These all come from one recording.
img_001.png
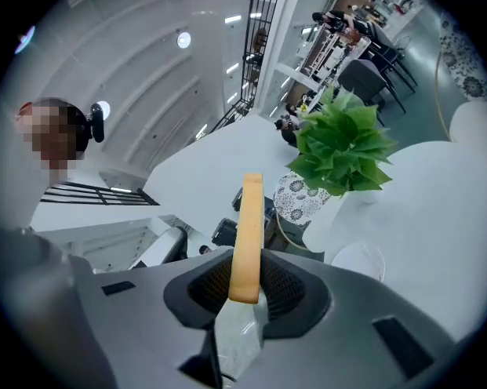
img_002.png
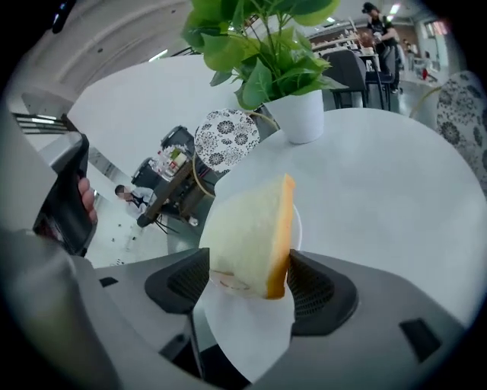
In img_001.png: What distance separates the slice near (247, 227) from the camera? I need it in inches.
Depth: 4.3 inches.
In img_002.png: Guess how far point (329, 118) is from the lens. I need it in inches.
Around 7.7 inches.
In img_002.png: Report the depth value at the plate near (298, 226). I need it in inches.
It's roughly 4.7 inches from the lens.
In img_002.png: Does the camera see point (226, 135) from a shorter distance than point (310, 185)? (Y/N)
N
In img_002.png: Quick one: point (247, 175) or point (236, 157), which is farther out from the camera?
Point (236, 157) is deeper.
